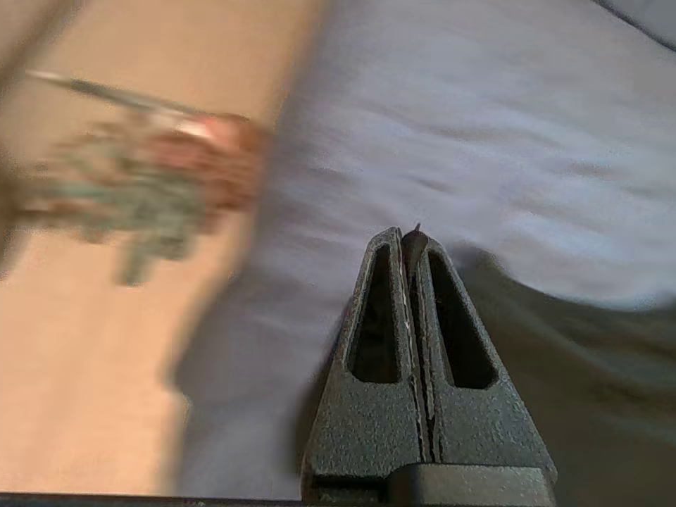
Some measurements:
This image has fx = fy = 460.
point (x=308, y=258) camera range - 31.6 centimeters
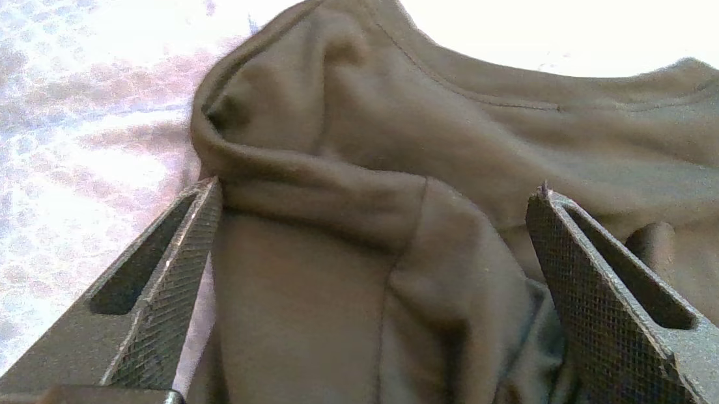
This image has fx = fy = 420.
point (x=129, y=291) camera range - 6.1 centimeters
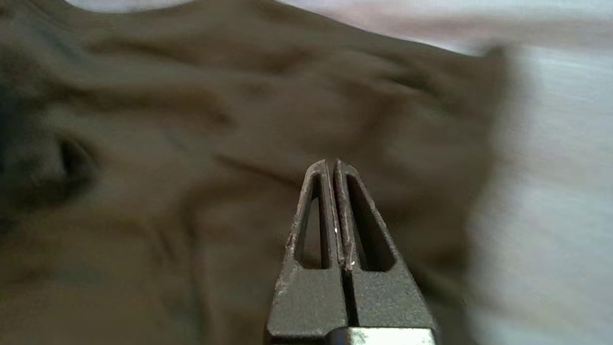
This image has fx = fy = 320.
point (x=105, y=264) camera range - 18.6 centimeters
